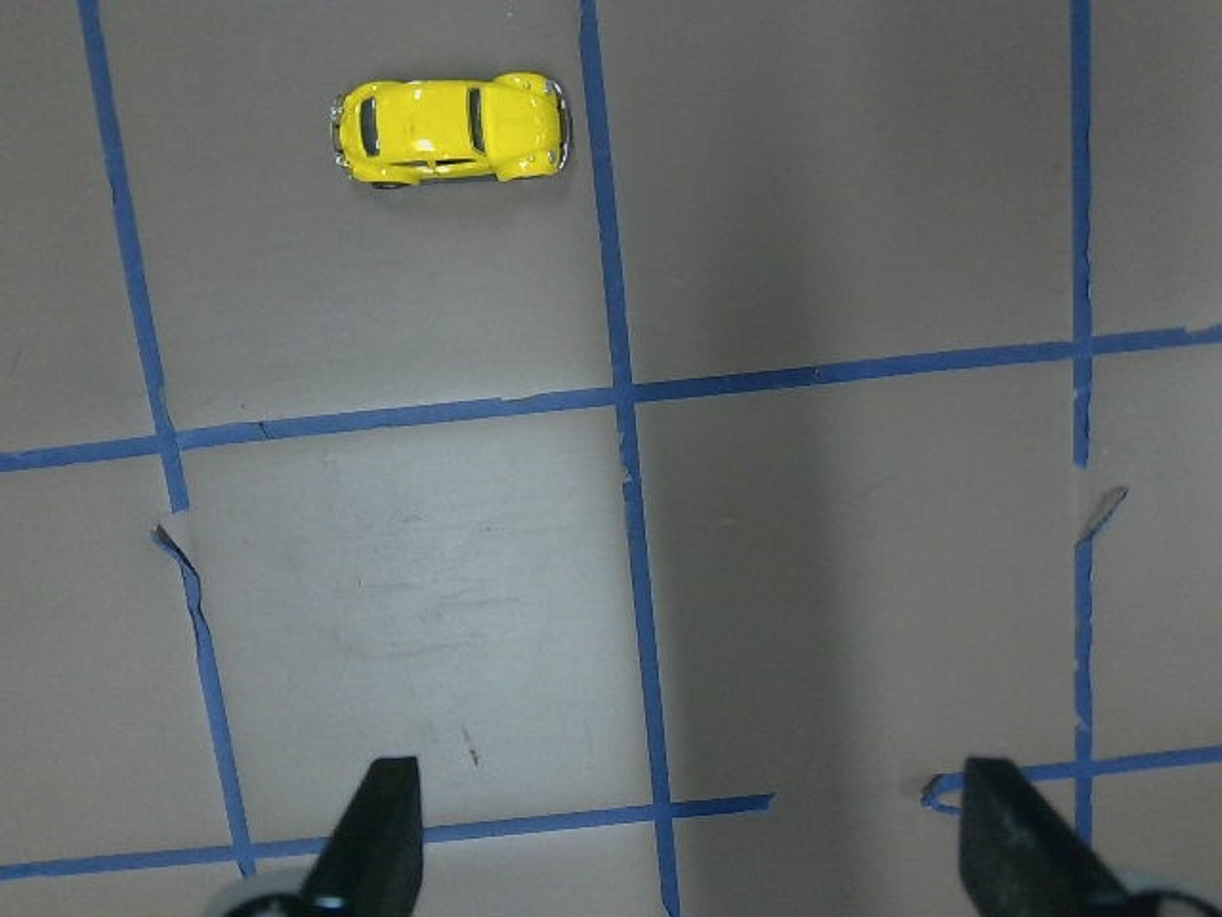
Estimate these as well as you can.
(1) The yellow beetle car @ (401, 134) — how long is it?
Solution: 11.6 centimetres
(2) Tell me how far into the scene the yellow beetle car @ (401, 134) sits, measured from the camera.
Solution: 41.2 centimetres
